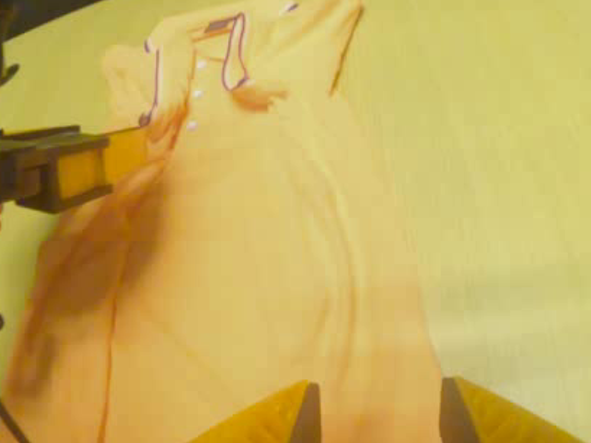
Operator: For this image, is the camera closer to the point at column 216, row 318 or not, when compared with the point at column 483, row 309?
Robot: No.
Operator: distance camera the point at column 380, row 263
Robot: 27.4 cm.
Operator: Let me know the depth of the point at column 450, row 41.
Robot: 37.2 cm.
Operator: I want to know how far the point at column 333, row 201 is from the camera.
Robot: 30.4 cm.
